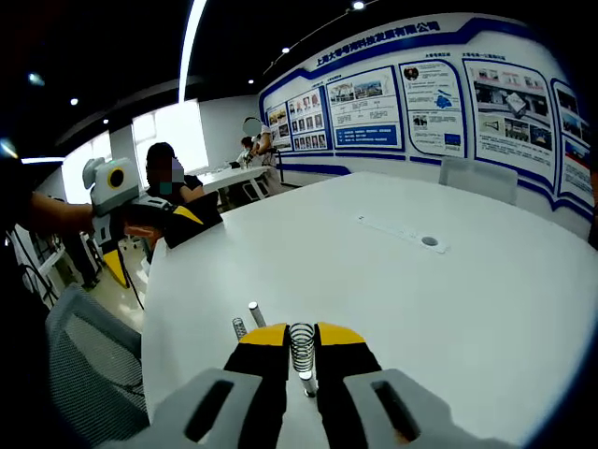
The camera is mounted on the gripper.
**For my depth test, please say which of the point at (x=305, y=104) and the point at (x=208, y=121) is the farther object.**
the point at (x=208, y=121)

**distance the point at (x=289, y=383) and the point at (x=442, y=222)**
around 0.523 m

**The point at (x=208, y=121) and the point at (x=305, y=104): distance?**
around 2.463 m

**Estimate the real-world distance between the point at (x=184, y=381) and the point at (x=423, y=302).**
around 0.353 m

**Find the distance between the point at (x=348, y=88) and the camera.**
around 2.078 m

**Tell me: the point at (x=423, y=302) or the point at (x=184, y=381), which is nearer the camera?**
the point at (x=184, y=381)

